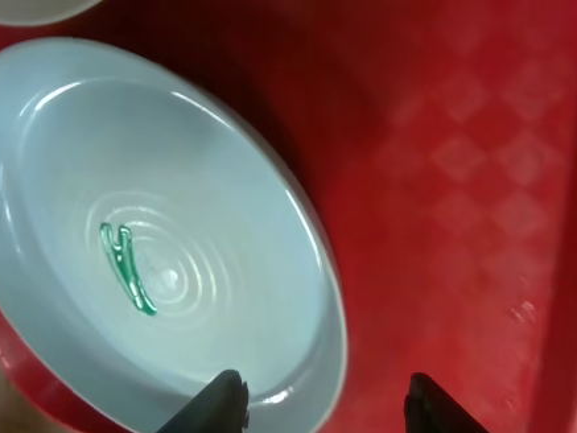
The Euclidean distance from the gripper fingertips to the red tray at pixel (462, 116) is 8 cm.
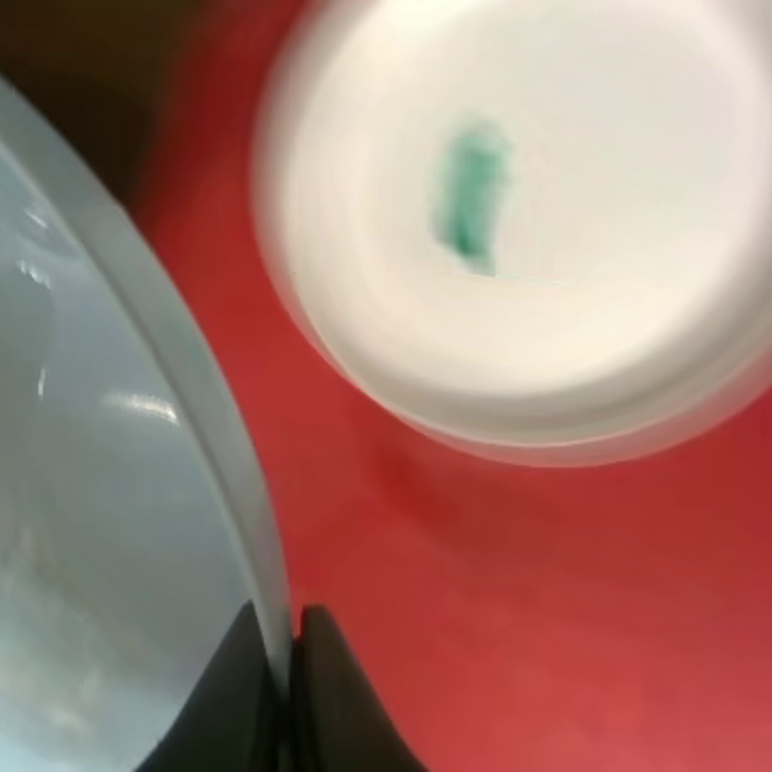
The Euclidean distance from the gripper fingertips to the red tray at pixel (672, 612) is 21 cm.
